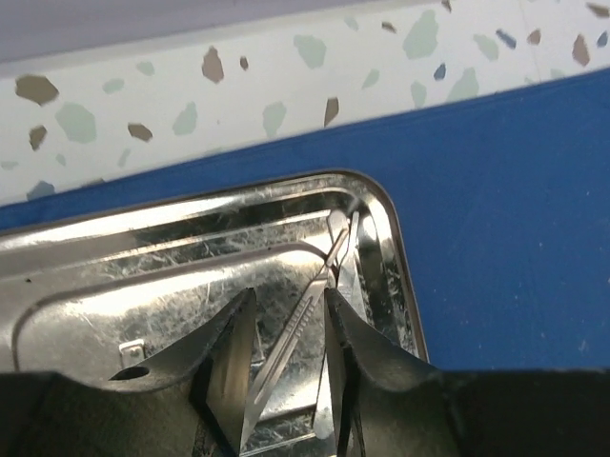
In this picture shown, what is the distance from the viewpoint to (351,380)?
66 millimetres

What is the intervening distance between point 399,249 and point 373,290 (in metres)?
0.03

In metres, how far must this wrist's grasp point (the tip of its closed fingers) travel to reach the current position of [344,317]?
0.04

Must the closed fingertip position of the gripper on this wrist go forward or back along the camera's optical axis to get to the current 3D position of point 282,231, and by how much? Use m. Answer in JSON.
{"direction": "forward", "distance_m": 0.061}

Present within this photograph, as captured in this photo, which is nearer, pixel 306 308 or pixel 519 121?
pixel 306 308

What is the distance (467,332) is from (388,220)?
84 mm

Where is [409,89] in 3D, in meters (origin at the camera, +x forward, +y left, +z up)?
(0.230, -0.061, 0.089)

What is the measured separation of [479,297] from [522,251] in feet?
0.13

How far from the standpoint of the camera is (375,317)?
0.21m

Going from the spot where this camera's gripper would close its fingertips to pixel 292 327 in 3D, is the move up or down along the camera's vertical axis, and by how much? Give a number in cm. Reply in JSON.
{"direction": "down", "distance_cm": 2.9}

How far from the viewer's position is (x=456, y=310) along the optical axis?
8.70 inches

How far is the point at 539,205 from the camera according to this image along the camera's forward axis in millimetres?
231

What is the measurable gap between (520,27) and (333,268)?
20.2cm

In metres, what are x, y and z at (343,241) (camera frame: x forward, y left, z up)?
(0.213, -0.019, -0.006)

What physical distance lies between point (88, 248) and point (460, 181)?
21.4 cm

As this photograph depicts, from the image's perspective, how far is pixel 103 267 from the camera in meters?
0.20

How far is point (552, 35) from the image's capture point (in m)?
0.24

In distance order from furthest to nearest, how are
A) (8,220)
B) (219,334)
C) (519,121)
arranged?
(519,121), (8,220), (219,334)

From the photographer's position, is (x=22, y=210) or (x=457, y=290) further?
(x=457, y=290)

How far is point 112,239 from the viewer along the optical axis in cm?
19.6

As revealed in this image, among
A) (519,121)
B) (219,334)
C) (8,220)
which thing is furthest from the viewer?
(519,121)

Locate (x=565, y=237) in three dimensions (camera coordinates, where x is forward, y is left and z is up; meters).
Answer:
(0.233, -0.161, -0.004)

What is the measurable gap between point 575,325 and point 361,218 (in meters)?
0.15

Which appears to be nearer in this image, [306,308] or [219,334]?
[219,334]

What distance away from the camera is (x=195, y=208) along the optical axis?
7.92 inches

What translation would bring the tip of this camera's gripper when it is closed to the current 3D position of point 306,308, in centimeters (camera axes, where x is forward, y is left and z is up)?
(6.0, -0.6, -1.9)

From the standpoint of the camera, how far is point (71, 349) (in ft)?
0.63
